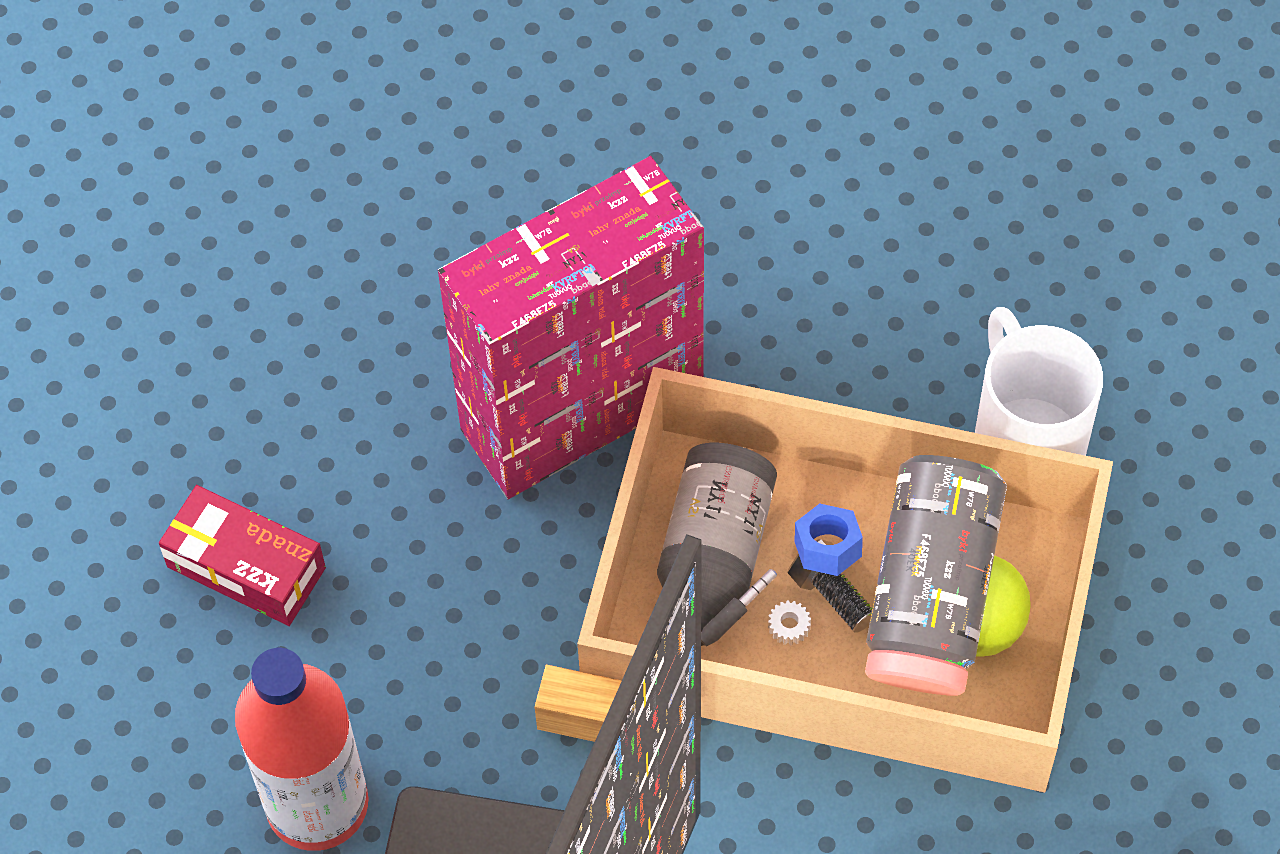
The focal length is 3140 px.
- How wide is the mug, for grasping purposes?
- Around 0.07 m across.
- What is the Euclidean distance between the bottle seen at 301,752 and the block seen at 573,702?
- About 0.21 m apart.
